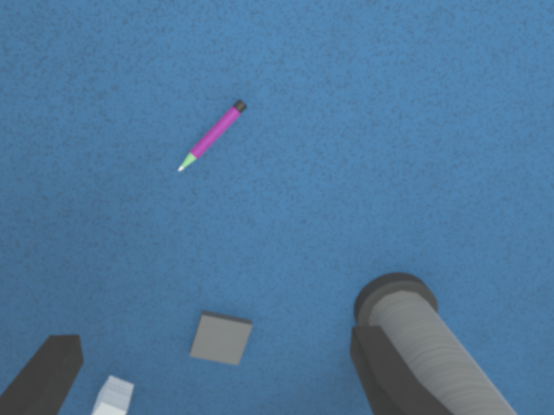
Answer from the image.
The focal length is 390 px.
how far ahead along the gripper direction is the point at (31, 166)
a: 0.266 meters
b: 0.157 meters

a

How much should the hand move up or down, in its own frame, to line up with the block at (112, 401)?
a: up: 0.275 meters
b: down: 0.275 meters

b

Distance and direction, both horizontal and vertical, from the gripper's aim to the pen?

left: 0.013 meters, up: 0.016 meters

